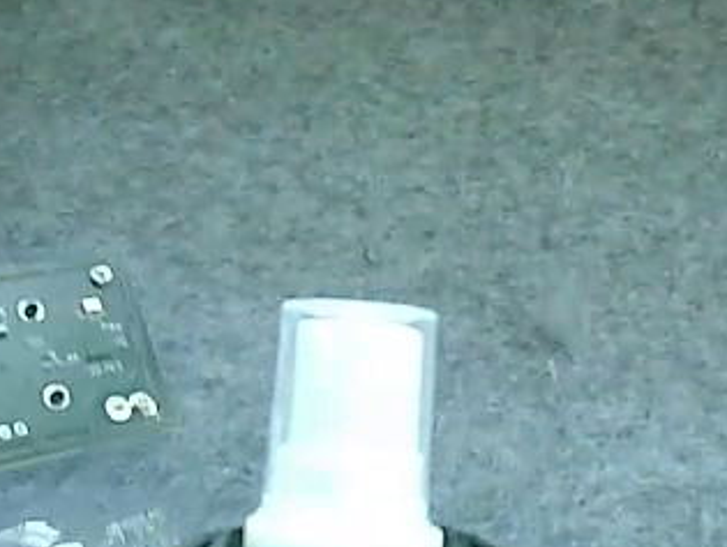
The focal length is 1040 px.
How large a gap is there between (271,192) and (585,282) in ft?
0.378

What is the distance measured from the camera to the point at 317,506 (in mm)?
115

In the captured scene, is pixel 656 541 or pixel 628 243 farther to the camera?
pixel 628 243

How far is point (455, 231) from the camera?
1.193ft

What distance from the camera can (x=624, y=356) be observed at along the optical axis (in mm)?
332

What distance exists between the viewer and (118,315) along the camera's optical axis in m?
0.194

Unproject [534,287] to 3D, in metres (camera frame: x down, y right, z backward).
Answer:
(0.005, 0.057, -0.349)

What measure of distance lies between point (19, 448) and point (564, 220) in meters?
0.231

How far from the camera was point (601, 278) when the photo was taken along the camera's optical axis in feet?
1.149

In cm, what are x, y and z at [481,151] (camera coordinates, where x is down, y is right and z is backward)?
(-4.4, 4.3, -38.5)

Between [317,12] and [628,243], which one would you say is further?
[317,12]

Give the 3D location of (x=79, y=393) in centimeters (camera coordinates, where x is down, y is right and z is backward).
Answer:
(2.2, -5.1, -18.6)

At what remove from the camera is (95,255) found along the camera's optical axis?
1.190 feet

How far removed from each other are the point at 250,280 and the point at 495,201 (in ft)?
0.298

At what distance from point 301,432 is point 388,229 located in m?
0.252

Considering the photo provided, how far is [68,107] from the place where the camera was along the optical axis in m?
0.404

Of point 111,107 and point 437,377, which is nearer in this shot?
point 437,377

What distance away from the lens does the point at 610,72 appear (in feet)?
1.328

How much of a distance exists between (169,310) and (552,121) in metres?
0.158

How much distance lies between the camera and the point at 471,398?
12.81 inches

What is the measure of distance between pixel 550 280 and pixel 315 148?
101 millimetres

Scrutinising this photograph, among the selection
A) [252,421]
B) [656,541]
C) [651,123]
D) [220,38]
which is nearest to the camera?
[656,541]

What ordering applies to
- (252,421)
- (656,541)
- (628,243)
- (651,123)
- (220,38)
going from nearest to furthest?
(656,541) → (252,421) → (628,243) → (651,123) → (220,38)
